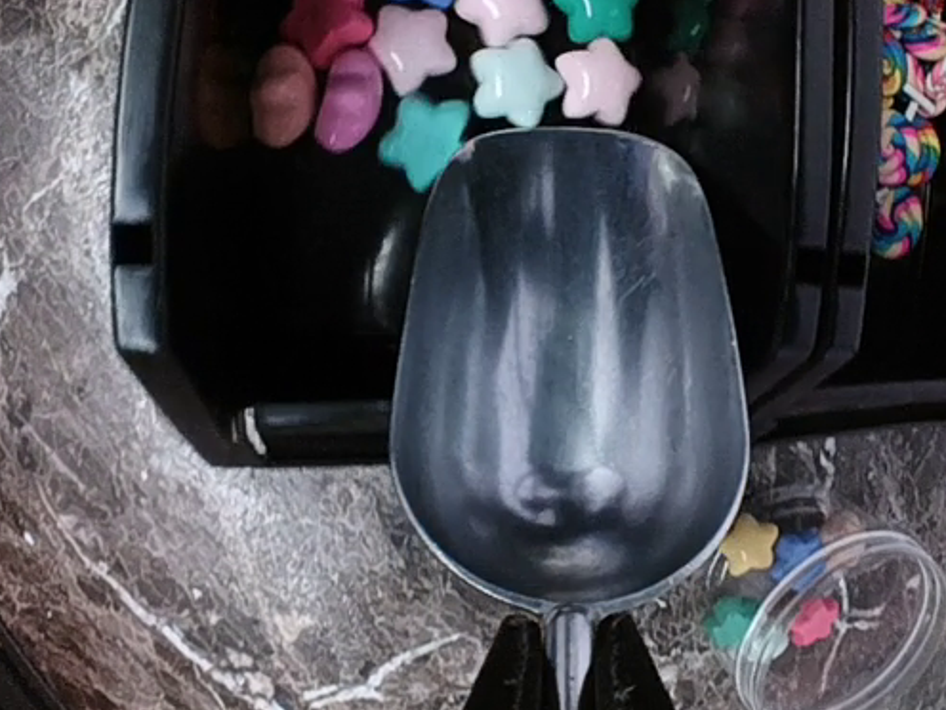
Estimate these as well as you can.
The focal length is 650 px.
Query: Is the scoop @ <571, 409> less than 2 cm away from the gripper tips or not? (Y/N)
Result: N.
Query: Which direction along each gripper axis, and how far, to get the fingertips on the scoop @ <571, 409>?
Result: Right: 0.1 cm, up: 2.6 cm, forward: 2.8 cm.
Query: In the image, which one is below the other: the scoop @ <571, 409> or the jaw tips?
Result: The jaw tips.
